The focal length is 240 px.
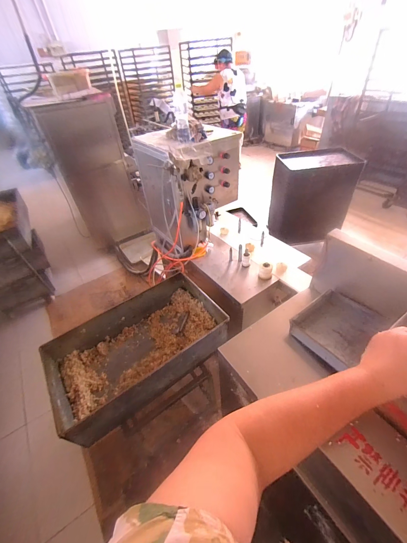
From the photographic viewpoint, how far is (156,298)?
1.42m

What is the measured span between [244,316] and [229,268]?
0.31 m

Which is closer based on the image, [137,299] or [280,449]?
[280,449]

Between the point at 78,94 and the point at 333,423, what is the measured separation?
2.81m

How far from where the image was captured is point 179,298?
55.45 inches

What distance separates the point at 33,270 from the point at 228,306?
5.910 feet

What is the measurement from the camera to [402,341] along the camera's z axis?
0.33 m

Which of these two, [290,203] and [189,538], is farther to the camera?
[290,203]

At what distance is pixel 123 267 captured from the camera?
9.140ft

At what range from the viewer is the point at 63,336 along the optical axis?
1.16m

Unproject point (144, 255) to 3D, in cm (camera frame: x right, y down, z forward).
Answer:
(-67.7, -18.1, 279.5)

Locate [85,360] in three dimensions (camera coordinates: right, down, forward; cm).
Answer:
(-59.2, 44.6, 122.1)

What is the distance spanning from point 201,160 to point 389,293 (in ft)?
3.27

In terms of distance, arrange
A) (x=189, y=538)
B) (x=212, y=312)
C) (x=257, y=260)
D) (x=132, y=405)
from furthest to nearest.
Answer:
(x=257, y=260) > (x=212, y=312) > (x=132, y=405) > (x=189, y=538)

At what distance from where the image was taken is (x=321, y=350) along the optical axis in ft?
2.19

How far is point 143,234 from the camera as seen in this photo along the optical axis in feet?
9.38

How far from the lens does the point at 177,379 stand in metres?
1.12

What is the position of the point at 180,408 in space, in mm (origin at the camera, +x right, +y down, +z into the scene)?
(-149, 890, 1570)

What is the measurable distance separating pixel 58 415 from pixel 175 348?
0.54 m

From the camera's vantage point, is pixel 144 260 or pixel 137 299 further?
pixel 144 260

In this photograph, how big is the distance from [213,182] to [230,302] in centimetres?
67.5

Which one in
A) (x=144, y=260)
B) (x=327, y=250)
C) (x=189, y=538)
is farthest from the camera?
(x=144, y=260)

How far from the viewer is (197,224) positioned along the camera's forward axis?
4.616ft
